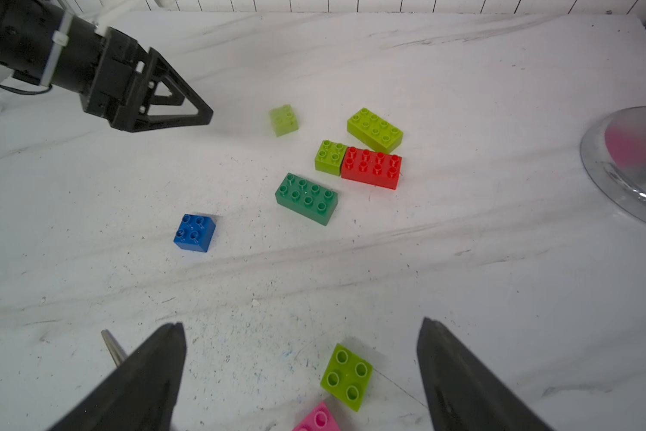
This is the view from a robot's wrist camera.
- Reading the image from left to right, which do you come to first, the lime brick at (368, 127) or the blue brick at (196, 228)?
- the blue brick
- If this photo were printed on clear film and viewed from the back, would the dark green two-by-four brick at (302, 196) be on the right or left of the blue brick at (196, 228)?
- left
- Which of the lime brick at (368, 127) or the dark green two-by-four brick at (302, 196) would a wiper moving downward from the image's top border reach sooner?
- the lime brick
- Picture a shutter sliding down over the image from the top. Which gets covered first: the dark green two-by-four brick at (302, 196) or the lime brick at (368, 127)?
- the lime brick
